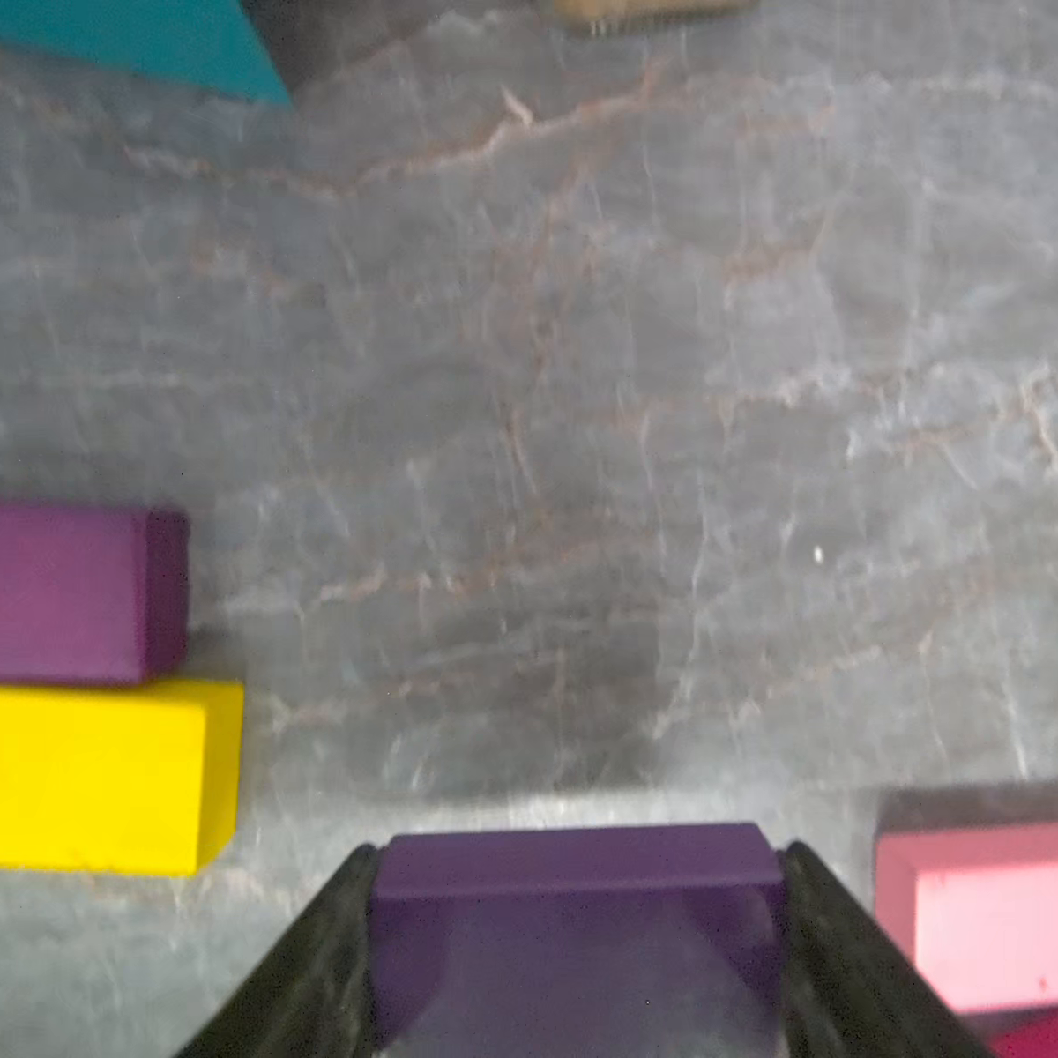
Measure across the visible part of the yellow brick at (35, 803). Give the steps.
Real size: about 3.0 cm
Edges: (33, 867), (40, 688)
Size in the image = sqrt((40 - 33)^2 + (867 - 688)^2) = 179 px
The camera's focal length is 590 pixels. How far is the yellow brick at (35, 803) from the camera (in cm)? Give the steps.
Depth = focal length * real size / size in the image = 590 * 3.0 / 179 = 9.9 cm
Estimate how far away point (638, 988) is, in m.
0.086
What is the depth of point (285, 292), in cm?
11.7
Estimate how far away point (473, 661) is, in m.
0.124
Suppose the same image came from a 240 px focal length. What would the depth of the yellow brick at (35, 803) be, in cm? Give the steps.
Depth = focal length * real size / size in the image = 240 * 3.0 / 179 = 4.0 cm
